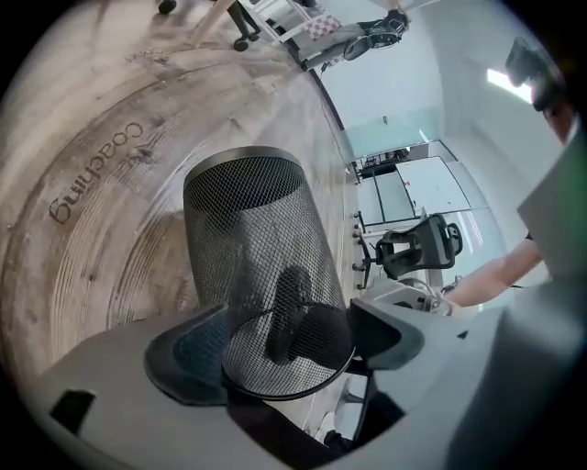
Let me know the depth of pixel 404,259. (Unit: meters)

1.149 meters

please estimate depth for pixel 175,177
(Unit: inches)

7.6 inches

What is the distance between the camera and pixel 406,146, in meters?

2.469 meters

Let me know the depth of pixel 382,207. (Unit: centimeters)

193.2 centimeters

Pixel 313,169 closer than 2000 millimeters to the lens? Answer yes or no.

Yes

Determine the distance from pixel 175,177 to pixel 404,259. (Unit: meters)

1.692 meters

